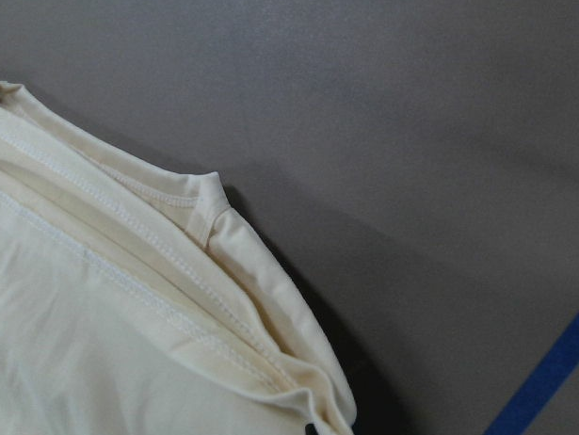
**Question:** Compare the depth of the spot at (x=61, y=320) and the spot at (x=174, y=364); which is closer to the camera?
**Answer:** the spot at (x=174, y=364)

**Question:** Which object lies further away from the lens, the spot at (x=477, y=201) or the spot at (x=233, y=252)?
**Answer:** the spot at (x=233, y=252)

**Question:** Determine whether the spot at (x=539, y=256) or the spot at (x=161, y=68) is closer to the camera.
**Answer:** the spot at (x=539, y=256)

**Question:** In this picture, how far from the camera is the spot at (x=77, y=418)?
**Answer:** 0.224 meters

